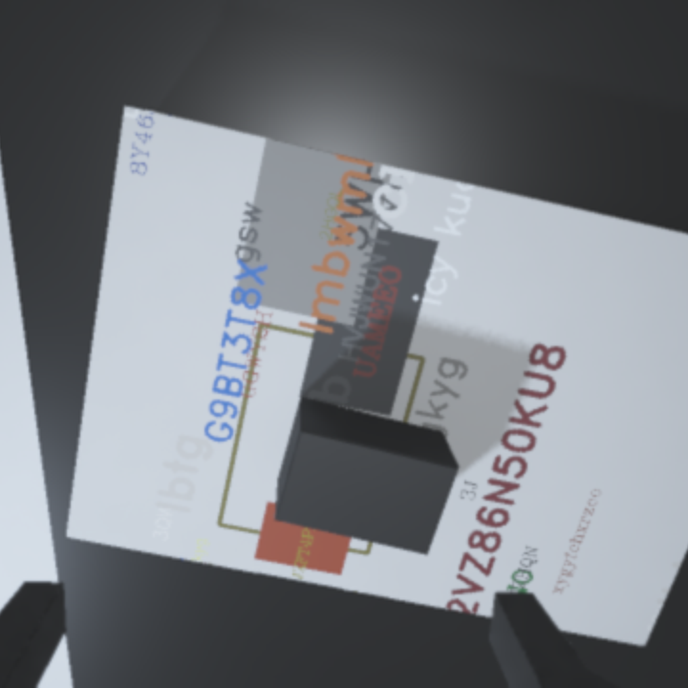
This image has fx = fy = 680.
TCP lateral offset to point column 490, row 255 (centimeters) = right 7
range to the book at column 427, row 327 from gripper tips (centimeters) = 11
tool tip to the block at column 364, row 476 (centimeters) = 7
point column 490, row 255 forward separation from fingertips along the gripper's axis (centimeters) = 9
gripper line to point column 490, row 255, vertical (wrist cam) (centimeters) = up 7
